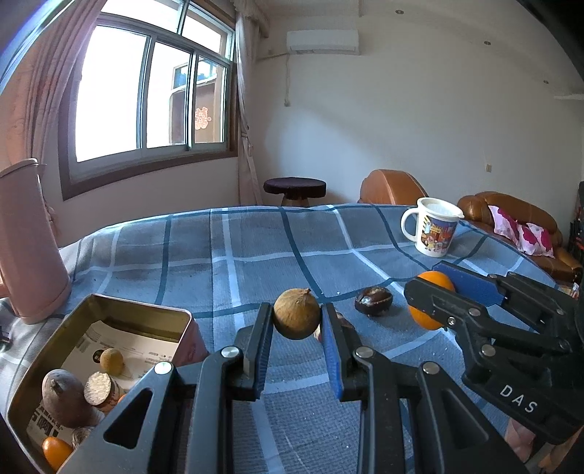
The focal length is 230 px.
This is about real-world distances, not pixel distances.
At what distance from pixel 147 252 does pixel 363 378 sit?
13.94 inches

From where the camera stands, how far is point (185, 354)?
0.141 metres

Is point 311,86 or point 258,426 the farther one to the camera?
point 311,86

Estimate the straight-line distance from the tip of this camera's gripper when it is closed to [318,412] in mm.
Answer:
89

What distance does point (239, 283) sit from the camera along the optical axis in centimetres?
28.0

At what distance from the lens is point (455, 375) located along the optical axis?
151 millimetres

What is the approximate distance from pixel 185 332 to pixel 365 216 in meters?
0.388

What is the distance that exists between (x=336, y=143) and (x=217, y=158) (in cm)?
128.8

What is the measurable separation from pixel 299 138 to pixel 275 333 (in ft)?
8.224

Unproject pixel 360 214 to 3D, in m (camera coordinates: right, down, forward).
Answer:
(0.134, -0.074, 0.433)

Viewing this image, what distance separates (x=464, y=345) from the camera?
7.4 cm

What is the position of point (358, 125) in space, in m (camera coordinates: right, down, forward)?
(0.707, -1.376, 2.107)

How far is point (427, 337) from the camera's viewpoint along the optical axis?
0.202 m

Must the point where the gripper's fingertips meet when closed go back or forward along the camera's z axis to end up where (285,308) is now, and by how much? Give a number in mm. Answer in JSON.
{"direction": "back", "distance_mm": 20}

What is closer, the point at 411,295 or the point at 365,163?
the point at 411,295

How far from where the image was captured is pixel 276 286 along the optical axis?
0.284m

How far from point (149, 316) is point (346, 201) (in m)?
2.546

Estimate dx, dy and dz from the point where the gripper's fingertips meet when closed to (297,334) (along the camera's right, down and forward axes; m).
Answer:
(0.002, 0.007, -0.023)

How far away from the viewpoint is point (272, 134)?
2.350 metres

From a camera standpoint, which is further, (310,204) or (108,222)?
(310,204)

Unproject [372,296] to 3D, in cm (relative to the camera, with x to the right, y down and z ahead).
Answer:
(8.8, 5.0, 23.8)

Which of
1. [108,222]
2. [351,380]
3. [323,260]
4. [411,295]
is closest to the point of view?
[351,380]

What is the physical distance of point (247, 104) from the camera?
1980 millimetres

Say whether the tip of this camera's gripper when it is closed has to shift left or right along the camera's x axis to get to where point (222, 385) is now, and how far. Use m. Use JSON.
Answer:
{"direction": "left", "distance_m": 0.023}

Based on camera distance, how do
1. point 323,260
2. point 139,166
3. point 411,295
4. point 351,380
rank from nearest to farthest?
point 351,380 → point 411,295 → point 323,260 → point 139,166

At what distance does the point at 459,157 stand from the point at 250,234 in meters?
2.780

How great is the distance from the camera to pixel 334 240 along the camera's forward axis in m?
0.393
